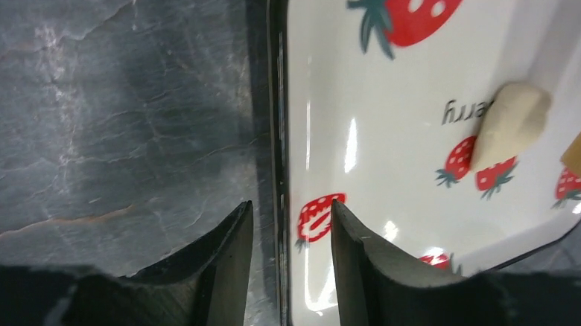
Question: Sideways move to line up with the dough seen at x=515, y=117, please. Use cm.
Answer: right by 15.9

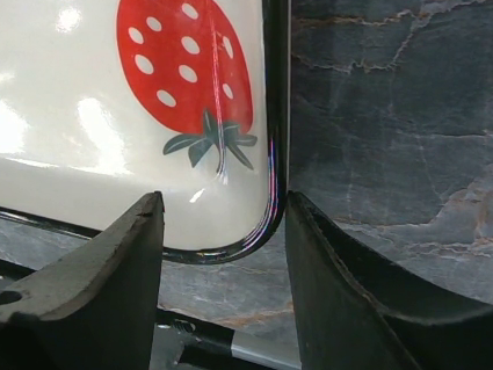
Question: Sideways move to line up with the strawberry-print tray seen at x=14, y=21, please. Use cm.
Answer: left by 6.4

